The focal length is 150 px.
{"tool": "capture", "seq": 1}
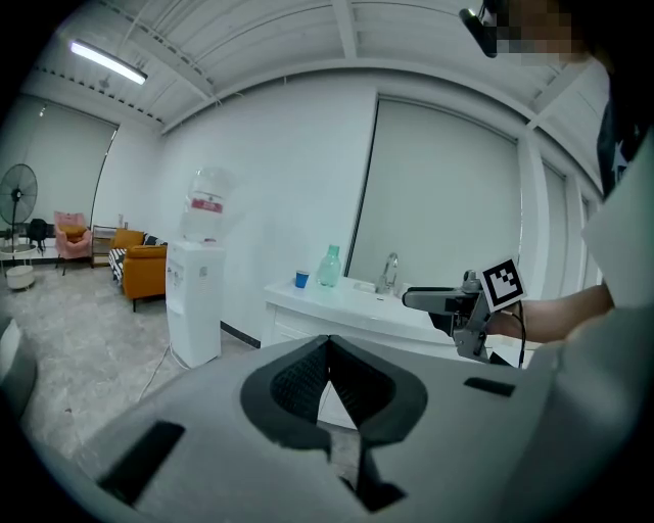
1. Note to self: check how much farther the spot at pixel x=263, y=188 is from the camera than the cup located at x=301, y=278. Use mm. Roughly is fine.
412
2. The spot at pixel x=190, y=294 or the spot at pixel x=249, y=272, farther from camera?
spot at pixel x=249, y=272
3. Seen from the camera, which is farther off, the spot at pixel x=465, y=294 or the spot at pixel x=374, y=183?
spot at pixel x=374, y=183
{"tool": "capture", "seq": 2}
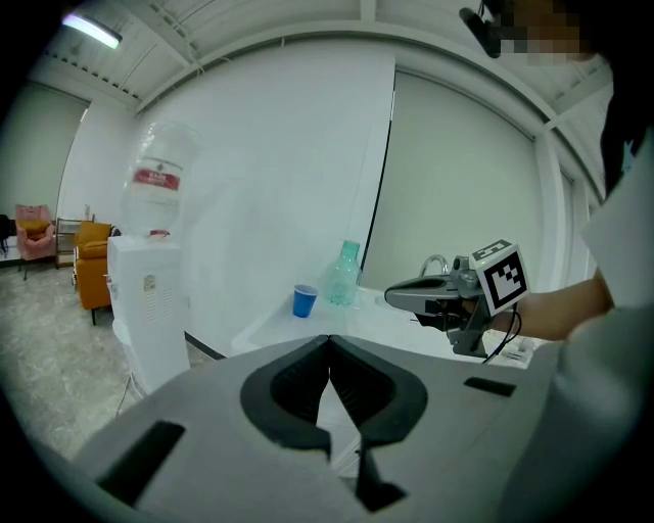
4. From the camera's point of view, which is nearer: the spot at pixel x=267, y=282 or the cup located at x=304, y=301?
cup located at x=304, y=301
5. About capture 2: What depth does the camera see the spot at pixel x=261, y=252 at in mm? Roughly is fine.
758
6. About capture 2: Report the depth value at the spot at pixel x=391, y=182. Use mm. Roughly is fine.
776
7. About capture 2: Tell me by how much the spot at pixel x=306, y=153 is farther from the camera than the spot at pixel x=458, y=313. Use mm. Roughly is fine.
538
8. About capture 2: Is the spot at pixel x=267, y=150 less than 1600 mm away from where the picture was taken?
yes
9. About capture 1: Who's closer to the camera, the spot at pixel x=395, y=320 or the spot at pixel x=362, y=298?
spot at pixel x=395, y=320
